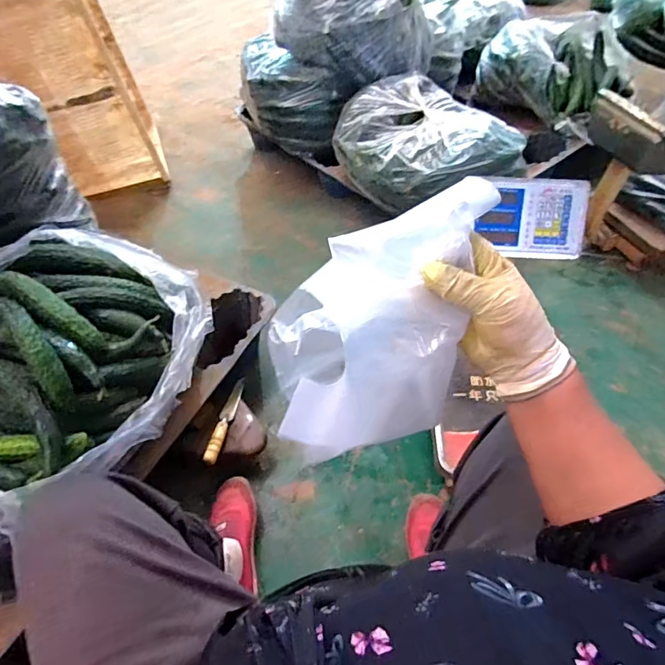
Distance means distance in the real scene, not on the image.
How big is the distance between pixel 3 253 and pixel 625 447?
97.4 centimetres

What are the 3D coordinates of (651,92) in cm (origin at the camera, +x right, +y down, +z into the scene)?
(107.6, -80.8, 155.9)

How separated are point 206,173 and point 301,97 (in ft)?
1.66

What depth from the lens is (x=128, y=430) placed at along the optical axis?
0.69 metres

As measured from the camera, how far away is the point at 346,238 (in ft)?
1.23

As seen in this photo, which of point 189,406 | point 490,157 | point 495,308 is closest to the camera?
point 495,308

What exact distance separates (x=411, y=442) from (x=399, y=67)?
106.6 cm

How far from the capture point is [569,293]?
1295 mm

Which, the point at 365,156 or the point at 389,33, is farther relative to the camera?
the point at 389,33

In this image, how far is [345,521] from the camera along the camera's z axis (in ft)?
2.84

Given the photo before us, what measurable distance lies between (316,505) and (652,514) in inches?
25.68

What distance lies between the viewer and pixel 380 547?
807mm

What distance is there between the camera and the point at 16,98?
3.071 ft

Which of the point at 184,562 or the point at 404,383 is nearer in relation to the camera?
the point at 404,383

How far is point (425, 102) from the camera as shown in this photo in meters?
1.23

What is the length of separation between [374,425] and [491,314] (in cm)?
13.6

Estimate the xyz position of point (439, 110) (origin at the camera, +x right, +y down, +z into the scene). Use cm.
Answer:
(28.0, -58.2, 121.4)

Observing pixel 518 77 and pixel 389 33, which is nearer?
pixel 389 33

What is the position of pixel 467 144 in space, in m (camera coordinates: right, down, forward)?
(0.324, -0.450, 1.109)

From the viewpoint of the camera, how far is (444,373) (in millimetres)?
372

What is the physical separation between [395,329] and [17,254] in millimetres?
785

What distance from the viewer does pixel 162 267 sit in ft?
2.74

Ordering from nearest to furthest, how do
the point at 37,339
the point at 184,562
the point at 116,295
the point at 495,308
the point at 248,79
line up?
1. the point at 495,308
2. the point at 184,562
3. the point at 37,339
4. the point at 116,295
5. the point at 248,79
